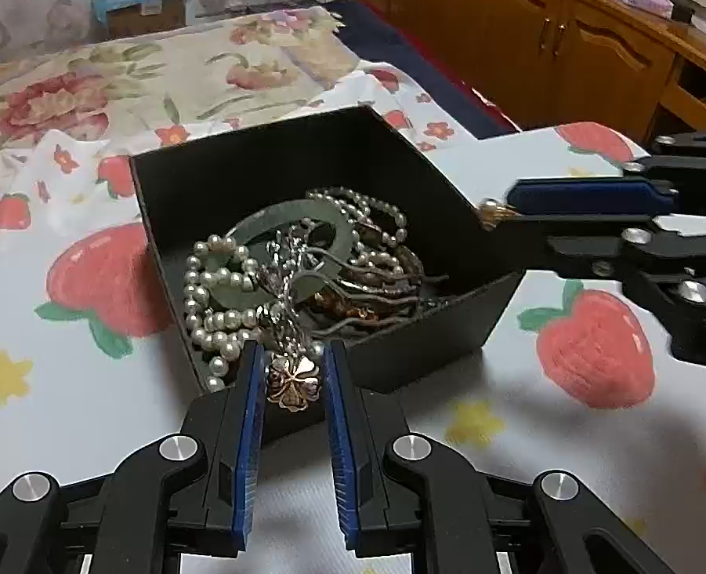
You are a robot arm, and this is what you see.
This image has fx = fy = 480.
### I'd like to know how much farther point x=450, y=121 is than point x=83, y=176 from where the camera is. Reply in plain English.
About 235 mm.

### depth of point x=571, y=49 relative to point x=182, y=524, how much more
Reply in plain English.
1111 mm behind.

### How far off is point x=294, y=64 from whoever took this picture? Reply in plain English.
1003 mm, roughly.

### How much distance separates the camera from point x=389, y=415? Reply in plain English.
About 96 mm.

